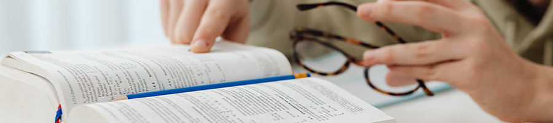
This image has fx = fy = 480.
The blue pencil at pixel (213, 86) — depth?
Answer:
Around 37.5 centimetres
If I'm looking through this camera, how far away is the book page at pixel (150, 68)?
Answer:
Around 37.6 centimetres
How do the book page at pixel (150, 68) and the blue pencil at pixel (213, 86) compare in size? Which is bigger?
Answer:
The book page
